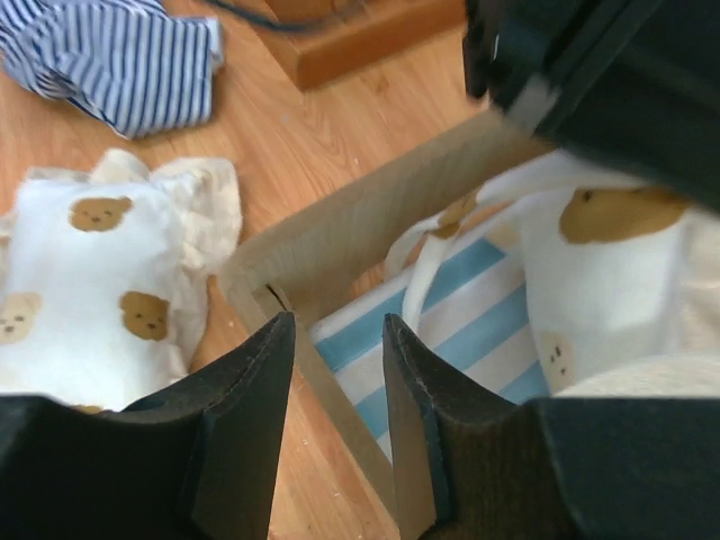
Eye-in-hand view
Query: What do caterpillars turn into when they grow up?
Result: Caterpillars turn into butterflies or moths.
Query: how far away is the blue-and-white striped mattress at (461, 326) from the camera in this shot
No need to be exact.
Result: around 249 mm
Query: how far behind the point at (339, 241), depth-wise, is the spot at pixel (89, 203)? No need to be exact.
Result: around 77 mm
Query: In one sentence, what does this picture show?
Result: It shows a robot-style gripper above a small wooden frame with striped and patterned fabric items in and around it.
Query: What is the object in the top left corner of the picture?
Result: A crumpled striped cloth
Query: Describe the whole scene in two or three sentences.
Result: A black gripper reaches over a small open wooden frame that holds a blue-and-white striped pad and a white fabric item with brown patches. To the left, a white cushion-like item with brown and tan patches and a crumpled striped cloth lie on a wood-look surface. Part of another wooden object is visible at the top.
